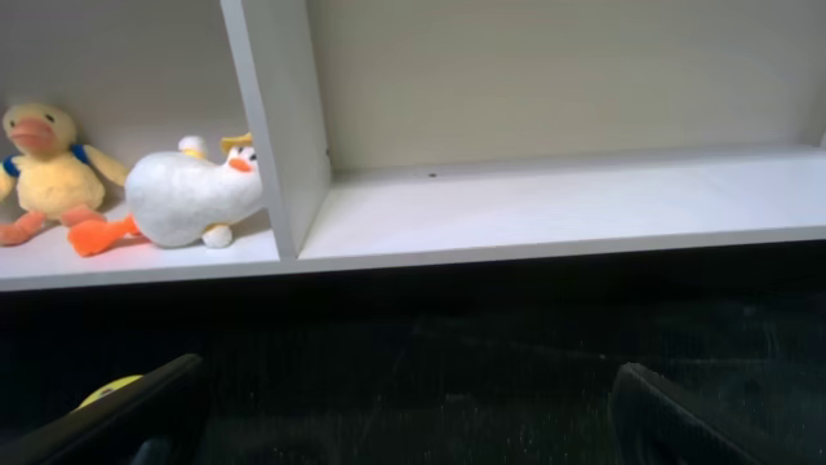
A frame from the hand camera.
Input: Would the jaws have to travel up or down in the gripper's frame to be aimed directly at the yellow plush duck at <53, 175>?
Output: Down
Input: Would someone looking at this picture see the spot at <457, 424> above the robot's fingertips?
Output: No
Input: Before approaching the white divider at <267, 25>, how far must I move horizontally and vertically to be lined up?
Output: Left by 10.2 centimetres and up by 6.5 centimetres
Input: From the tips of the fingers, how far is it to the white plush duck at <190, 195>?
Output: 27.7 centimetres
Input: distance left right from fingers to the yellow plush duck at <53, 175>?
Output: Left by 33.0 centimetres
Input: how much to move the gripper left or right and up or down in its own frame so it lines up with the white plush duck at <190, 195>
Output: Left by 16.9 centimetres and down by 4.8 centimetres
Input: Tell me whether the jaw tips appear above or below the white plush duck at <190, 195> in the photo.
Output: Below
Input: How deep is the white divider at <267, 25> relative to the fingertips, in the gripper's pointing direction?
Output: 24.5 centimetres
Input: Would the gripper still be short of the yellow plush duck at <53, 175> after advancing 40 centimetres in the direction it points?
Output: No
